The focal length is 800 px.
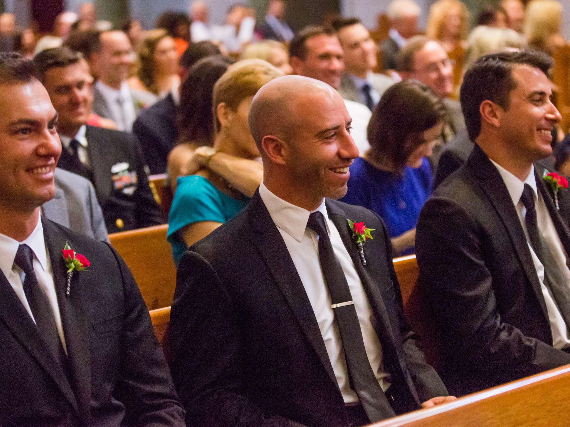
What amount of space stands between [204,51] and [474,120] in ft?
9.95

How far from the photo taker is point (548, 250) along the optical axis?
2621 millimetres

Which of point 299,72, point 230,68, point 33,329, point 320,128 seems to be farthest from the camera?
point 299,72

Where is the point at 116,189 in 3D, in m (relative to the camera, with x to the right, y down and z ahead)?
(-0.82, -0.12, 3.95)

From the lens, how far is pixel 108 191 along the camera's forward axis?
12.8 ft

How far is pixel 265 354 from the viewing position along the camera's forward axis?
2.11 m

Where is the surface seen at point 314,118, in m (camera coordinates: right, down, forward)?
(0.08, -0.26, 2.21)

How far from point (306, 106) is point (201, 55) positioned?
3.37 metres

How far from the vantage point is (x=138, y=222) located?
4129 mm

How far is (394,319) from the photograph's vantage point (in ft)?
7.55

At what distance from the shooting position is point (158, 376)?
2.06 m

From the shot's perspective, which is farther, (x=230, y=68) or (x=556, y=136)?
(x=556, y=136)

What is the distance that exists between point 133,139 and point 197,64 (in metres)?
0.50

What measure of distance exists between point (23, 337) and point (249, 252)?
0.63 metres

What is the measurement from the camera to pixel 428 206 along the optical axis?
256 cm

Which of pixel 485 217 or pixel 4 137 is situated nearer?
pixel 4 137

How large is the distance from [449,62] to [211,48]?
1.63 meters

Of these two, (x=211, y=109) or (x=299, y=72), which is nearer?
(x=211, y=109)

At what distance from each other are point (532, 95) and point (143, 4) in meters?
13.4

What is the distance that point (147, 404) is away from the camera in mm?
2028

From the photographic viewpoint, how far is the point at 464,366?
256cm

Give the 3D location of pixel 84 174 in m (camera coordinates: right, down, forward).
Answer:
(-0.94, -0.18, 3.80)

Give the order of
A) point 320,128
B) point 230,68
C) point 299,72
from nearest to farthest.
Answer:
1. point 320,128
2. point 230,68
3. point 299,72
